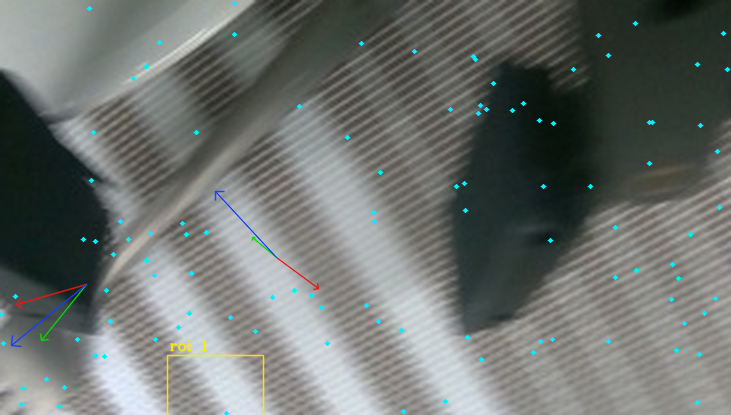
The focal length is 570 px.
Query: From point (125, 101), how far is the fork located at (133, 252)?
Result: Looks like 33 millimeters.
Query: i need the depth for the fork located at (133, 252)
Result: It's about 124 millimeters away.
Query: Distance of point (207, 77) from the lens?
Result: I'd say 119 millimeters.
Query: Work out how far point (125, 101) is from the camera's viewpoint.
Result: Point (125, 101) sits about 121 millimeters away.
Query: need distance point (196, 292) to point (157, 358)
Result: Somewhere around 19 millimeters.
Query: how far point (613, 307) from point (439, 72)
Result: 59 millimeters or so.
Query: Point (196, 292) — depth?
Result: It's roughly 125 millimeters from the lens.
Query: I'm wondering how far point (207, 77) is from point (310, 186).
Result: Close to 31 millimeters.
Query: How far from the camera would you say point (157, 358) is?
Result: I'd say 127 millimeters.
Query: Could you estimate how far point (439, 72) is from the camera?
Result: 117 millimeters, roughly.
